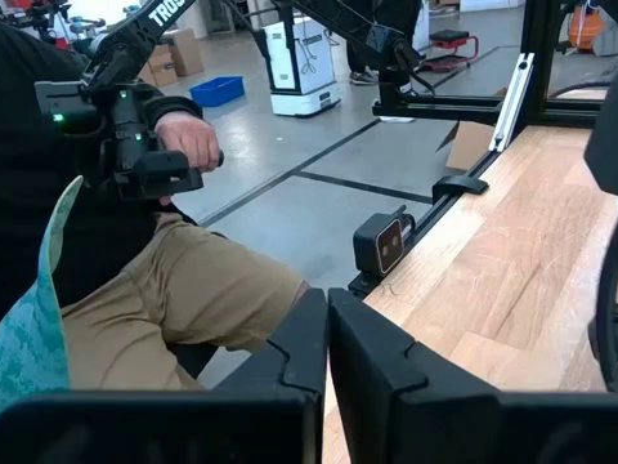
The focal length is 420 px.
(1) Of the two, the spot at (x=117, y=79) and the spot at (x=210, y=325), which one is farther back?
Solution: the spot at (x=210, y=325)
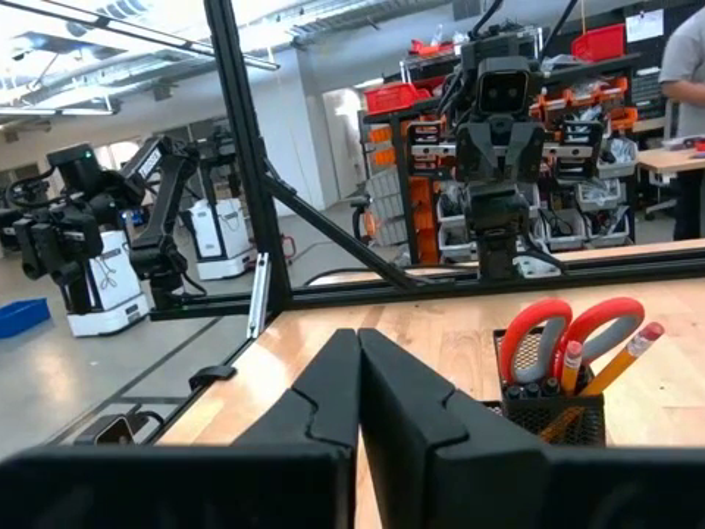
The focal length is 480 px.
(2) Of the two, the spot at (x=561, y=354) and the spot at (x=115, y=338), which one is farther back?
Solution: the spot at (x=115, y=338)
